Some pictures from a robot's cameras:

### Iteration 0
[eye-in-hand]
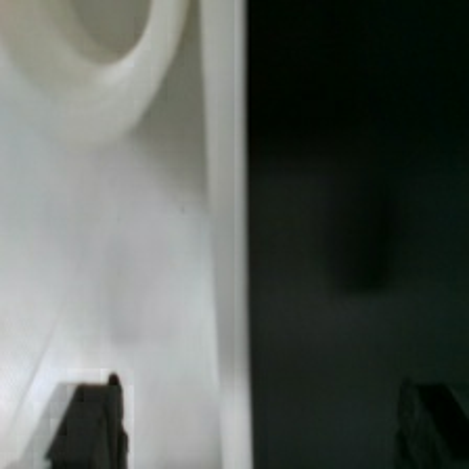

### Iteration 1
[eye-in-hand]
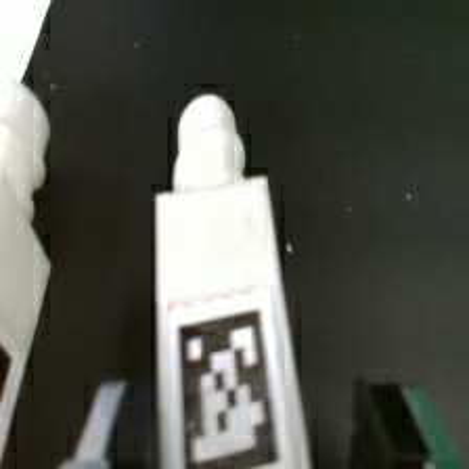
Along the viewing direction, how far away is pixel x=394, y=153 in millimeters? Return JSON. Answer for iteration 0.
{"estimate_mm": 88}
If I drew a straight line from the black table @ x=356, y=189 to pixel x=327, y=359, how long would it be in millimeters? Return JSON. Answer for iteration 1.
{"estimate_mm": 42}
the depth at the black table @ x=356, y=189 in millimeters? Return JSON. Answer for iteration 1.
{"estimate_mm": 127}
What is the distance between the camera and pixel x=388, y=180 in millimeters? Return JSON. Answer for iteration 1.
{"estimate_mm": 129}
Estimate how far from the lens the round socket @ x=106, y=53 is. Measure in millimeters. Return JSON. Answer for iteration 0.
{"estimate_mm": 78}
